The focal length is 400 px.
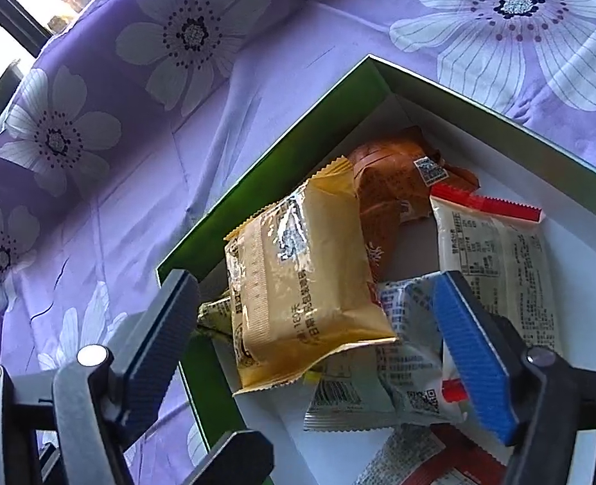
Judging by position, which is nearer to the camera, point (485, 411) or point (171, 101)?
point (485, 411)

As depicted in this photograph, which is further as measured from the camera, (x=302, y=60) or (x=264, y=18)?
(x=264, y=18)

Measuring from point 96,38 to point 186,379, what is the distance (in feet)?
1.788

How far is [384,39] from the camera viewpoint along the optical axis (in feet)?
1.054

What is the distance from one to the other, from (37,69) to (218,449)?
2.201 ft

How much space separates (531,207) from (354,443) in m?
0.163

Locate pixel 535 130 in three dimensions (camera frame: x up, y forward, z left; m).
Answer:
(0.066, 0.210, -0.151)

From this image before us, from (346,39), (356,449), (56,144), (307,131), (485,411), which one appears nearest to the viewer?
(485,411)

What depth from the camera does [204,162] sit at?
0.399 meters

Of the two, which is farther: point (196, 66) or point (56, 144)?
point (56, 144)

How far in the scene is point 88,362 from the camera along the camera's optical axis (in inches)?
2.91

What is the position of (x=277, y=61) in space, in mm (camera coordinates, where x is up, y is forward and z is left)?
(202, 411, 25)

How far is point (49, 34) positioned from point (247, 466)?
1.358 metres

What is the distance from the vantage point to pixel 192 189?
0.393 m

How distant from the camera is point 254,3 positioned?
474mm

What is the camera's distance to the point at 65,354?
0.422m

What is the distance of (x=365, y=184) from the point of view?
0.693ft

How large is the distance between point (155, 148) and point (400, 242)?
0.392 metres

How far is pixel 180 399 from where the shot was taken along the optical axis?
288 mm

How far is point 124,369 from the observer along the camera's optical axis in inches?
2.95

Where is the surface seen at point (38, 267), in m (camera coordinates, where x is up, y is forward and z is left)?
(-0.063, 0.574, 0.444)

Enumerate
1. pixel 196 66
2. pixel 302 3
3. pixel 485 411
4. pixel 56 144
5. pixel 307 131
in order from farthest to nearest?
pixel 56 144 → pixel 196 66 → pixel 302 3 → pixel 307 131 → pixel 485 411

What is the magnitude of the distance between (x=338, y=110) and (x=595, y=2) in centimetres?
25.2
